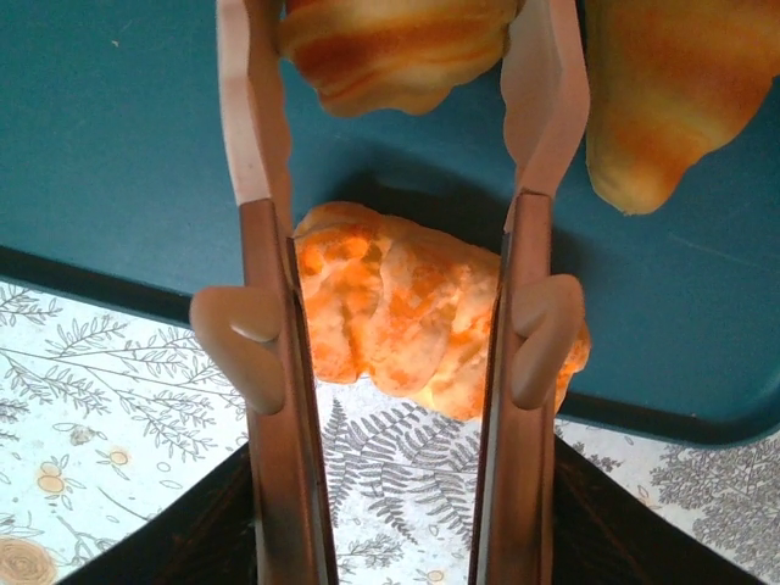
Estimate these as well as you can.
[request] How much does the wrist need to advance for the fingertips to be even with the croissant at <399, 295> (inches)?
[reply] Approx. 2.3 inches.
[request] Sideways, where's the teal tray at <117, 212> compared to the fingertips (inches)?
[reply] Left by 4.3 inches.
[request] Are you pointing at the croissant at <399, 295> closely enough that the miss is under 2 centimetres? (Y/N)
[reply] Y.
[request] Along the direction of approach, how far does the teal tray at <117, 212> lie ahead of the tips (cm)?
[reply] Approx. 10.7 centimetres.
